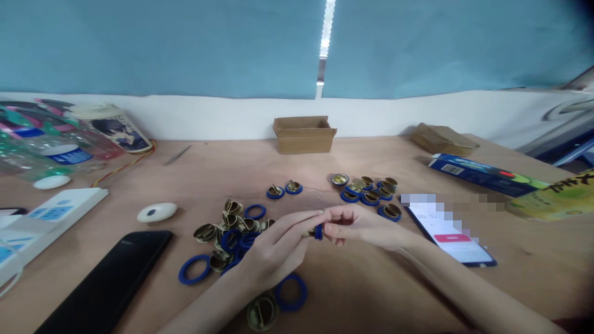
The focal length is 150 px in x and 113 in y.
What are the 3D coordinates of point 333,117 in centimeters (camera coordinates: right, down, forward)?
(12.1, -25.7, 59.2)

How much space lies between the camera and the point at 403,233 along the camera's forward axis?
18.8cm

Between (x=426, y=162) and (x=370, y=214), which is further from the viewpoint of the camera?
(x=426, y=162)

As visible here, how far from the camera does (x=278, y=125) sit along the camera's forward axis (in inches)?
18.98

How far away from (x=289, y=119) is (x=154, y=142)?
516 mm

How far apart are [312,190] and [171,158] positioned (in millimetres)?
473

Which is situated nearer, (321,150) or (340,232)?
(340,232)

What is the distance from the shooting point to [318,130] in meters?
0.42

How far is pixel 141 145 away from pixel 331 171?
0.62 m

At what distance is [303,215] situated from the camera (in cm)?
18.7

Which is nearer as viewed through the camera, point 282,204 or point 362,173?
point 282,204

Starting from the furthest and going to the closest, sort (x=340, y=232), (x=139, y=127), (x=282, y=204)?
(x=139, y=127), (x=282, y=204), (x=340, y=232)

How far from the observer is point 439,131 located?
498 millimetres

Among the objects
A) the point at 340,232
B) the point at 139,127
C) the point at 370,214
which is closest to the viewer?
the point at 340,232

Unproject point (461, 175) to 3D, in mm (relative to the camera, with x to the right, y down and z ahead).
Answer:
(440, 39, 403)

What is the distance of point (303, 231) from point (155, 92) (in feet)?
2.10

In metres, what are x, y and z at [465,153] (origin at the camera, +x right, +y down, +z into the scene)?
(0.544, -0.050, 0.486)

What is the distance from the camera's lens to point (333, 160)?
0.47 metres

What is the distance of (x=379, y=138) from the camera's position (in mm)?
618

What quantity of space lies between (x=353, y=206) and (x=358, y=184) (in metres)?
0.12

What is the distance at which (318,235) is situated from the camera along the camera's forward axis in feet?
0.61

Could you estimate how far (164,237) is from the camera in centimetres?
26.1

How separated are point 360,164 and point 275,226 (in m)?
0.36
